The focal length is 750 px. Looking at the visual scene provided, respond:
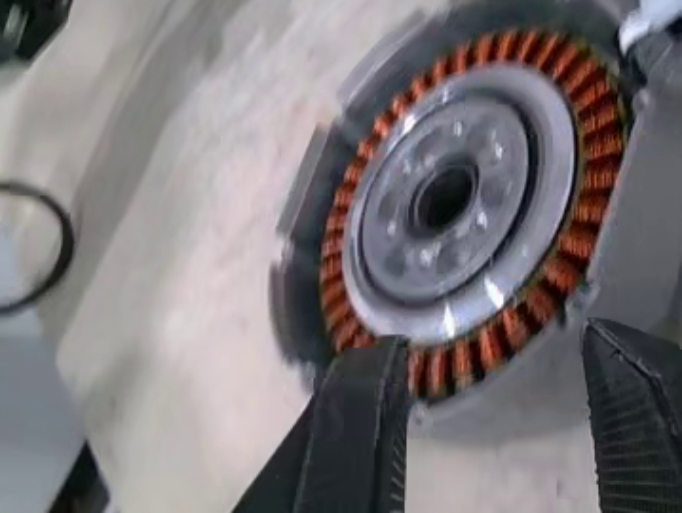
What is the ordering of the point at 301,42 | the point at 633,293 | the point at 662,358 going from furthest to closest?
the point at 301,42
the point at 633,293
the point at 662,358

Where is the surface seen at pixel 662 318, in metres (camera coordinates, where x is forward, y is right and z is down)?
(0.123, 0.055, 0.011)

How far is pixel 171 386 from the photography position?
0.859 feet

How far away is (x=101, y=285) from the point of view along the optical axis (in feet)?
1.098

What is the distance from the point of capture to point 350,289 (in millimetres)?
160

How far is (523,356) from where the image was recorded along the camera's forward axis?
4.70 inches

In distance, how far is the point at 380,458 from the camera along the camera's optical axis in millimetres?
71

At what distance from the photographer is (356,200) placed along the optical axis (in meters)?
0.168

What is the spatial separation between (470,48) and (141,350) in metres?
0.181

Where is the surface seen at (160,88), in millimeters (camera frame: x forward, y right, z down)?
(361, -82, -78)

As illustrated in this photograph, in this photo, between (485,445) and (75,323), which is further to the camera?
(75,323)

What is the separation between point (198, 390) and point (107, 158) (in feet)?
0.564

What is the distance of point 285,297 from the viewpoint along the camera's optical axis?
0.177 meters

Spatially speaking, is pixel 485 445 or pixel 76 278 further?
pixel 76 278

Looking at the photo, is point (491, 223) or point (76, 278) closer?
point (491, 223)

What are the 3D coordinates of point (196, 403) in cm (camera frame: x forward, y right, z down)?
(24.6, -4.6, 4.8)

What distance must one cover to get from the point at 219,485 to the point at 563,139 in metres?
0.147

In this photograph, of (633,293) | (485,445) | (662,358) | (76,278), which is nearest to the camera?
(662,358)

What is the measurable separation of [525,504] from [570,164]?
6.5 centimetres

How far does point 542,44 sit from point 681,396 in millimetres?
92

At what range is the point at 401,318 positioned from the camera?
0.473ft

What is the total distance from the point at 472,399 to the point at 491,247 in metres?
0.027

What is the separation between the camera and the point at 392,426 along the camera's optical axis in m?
0.076
